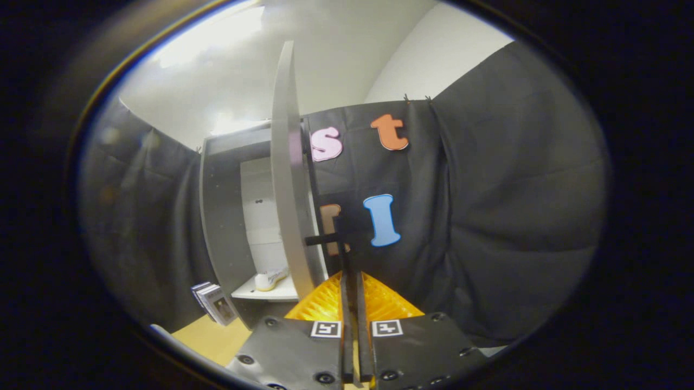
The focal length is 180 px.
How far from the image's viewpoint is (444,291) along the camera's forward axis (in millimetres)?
352

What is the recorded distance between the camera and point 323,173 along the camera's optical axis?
37.2 cm

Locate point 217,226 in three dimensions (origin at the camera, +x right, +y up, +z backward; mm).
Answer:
(-171, -36, -176)

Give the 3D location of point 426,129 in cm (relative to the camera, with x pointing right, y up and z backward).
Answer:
(17.8, 19.9, -36.5)

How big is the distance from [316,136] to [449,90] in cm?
35.3

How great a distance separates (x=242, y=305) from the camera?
0.558 feet

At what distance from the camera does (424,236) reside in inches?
14.08

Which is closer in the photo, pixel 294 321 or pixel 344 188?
pixel 294 321

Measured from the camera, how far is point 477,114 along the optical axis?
0.24 m

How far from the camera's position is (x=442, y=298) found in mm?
352

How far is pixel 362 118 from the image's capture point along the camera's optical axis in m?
0.38

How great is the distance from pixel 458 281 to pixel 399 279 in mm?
157

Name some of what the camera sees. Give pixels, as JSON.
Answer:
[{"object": "shoe cabinet door", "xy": [287, 178]}, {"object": "tabletop", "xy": [209, 338]}]

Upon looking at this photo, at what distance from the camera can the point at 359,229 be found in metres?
0.36

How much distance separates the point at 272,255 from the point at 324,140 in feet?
0.97

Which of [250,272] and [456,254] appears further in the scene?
[456,254]

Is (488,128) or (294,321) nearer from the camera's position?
(294,321)

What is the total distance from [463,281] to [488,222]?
18.2 centimetres
